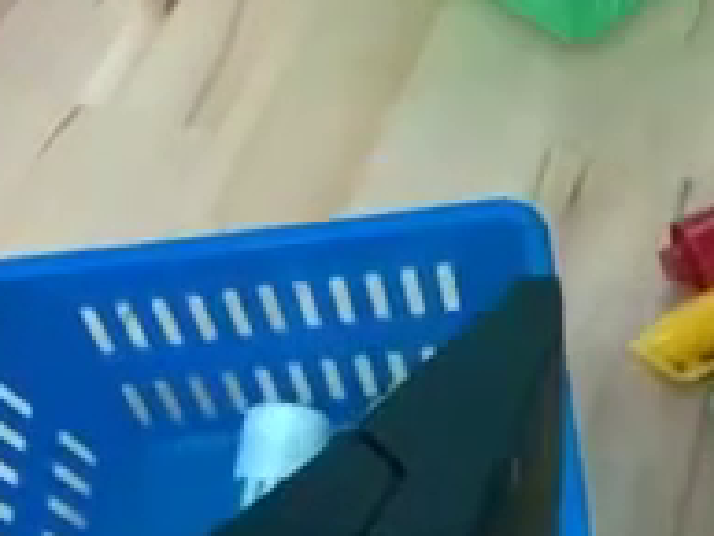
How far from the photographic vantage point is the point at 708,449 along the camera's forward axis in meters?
0.254

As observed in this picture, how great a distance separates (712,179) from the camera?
289 millimetres

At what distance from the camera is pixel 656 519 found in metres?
0.249

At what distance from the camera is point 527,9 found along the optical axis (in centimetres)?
31.6

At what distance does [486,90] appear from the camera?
0.319 meters

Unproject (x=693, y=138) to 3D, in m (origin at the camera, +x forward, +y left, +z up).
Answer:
(0.297, -0.086, 0.033)

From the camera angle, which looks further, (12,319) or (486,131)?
(486,131)

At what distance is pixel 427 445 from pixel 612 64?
0.848 ft

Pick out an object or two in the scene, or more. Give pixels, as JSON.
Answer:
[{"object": "blue mesh plastic basket", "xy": [123, 423]}]

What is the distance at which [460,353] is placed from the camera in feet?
0.291

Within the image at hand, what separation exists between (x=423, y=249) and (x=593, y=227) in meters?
0.071

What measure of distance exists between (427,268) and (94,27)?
0.167 metres

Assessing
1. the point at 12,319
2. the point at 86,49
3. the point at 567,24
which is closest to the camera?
the point at 12,319

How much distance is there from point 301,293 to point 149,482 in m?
0.059

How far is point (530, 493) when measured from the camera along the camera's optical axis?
0.079m

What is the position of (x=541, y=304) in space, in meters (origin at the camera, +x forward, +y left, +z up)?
(0.098, -0.015, -0.003)

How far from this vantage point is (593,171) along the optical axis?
29.8 cm
